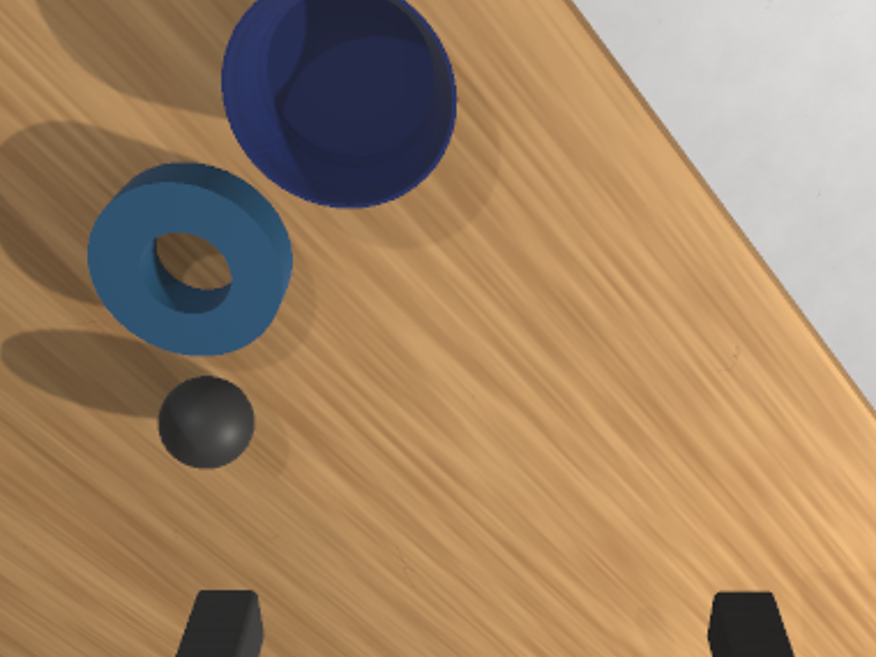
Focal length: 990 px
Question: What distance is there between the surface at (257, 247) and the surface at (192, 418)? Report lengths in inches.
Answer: 2.8 inches

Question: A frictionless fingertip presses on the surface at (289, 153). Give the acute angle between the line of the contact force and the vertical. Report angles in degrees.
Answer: 74°

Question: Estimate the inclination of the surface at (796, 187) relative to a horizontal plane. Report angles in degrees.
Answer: 0°

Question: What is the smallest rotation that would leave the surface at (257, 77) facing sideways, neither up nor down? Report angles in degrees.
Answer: 18°

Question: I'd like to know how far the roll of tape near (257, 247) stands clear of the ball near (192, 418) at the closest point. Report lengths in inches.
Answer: 0.5 inches

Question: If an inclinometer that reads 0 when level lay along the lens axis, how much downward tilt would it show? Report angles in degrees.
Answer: 60°

